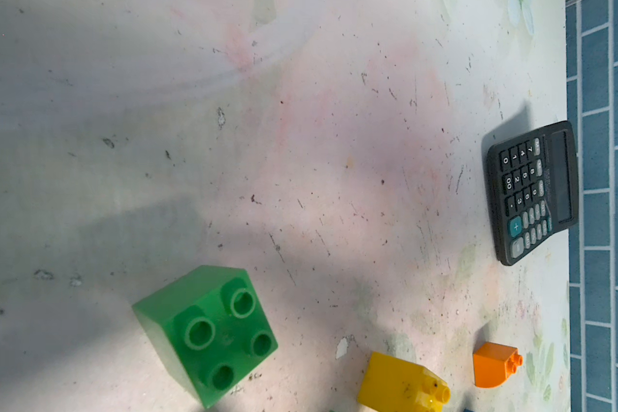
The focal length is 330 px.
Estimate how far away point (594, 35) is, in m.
0.548
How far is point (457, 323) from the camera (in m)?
0.292
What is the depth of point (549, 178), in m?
0.375
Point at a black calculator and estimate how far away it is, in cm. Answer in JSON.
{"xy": [530, 162], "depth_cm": 34.6}
